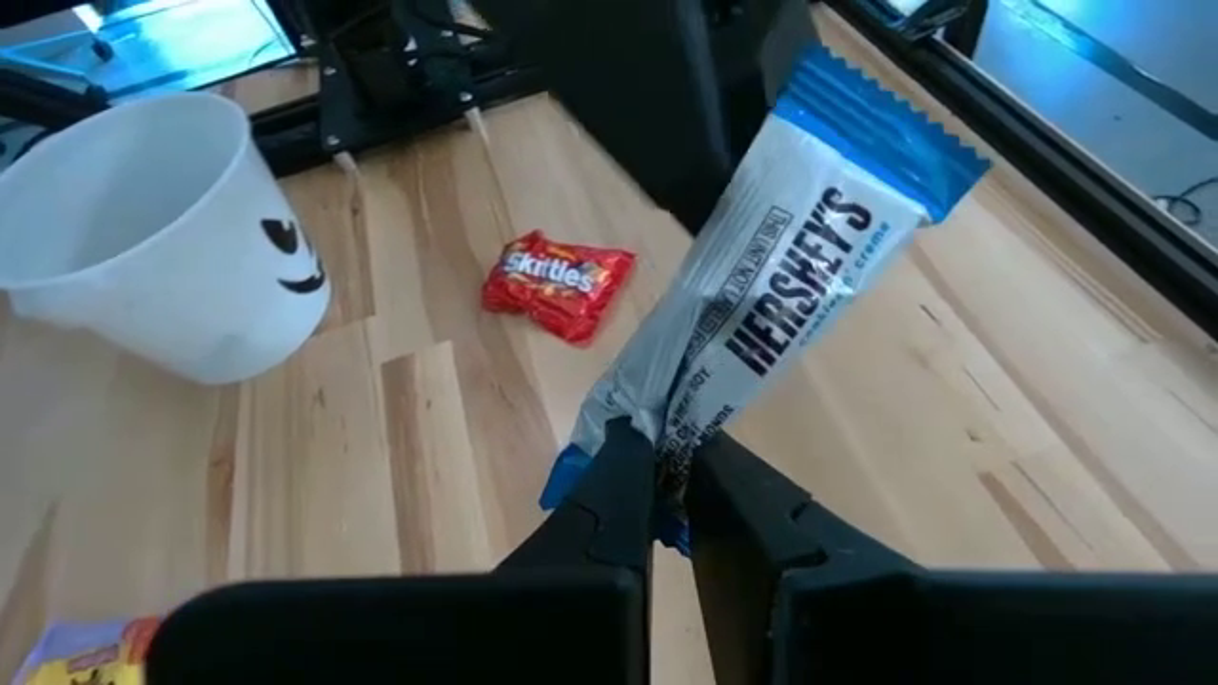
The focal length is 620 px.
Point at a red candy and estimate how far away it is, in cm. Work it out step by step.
Location: (556, 282)
Edges: (500, 258), (610, 302)
Size in the image = sqrt((610 - 500)^2 + (302 - 258)^2) = 118 px
Actual size ≈ 7.4 cm
Depth = focal length * actual size / size in the image = 620 * 7.4 / 118 = 38.9 cm
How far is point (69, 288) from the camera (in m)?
0.273
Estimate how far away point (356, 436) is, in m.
0.340
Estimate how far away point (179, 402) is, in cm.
37.3
